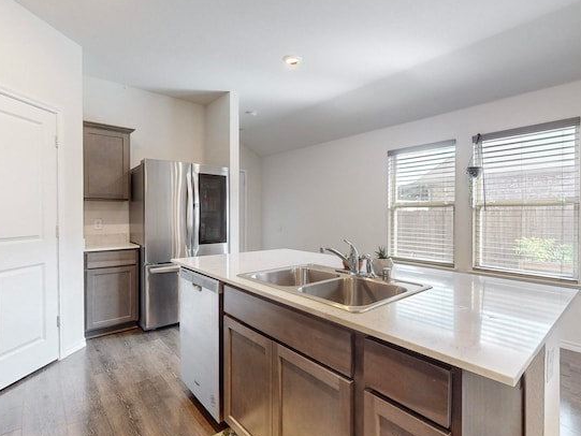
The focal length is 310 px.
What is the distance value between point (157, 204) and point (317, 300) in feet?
8.45

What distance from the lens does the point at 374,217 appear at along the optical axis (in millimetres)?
4299

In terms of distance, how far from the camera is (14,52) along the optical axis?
2316 millimetres

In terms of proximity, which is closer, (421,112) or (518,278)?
(518,278)

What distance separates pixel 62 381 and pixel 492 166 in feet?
13.8

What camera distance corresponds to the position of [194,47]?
2.82 metres

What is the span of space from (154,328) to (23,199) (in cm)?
170

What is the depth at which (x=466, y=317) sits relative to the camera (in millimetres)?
1050

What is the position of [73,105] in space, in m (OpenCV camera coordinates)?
(-1.92, -1.00, 2.81)

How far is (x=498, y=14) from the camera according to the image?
7.10ft

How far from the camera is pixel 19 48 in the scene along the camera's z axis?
2356mm

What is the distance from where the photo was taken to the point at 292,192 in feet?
18.6

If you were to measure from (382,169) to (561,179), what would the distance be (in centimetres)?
187

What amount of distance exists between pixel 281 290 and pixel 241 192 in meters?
4.91

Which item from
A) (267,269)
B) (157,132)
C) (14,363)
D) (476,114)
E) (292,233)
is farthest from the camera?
(292,233)

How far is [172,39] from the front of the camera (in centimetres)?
269

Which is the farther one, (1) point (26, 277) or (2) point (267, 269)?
(1) point (26, 277)

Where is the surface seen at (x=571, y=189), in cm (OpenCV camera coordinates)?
(250, -25, 274)

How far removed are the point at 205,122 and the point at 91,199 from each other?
1.78 m

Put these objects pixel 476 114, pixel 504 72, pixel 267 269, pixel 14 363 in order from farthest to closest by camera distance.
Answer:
pixel 476 114, pixel 504 72, pixel 14 363, pixel 267 269

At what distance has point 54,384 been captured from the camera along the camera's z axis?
2.30 metres

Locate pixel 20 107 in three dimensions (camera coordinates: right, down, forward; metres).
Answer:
(-1.98, -0.81, 2.35)

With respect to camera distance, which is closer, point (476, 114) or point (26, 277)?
point (26, 277)
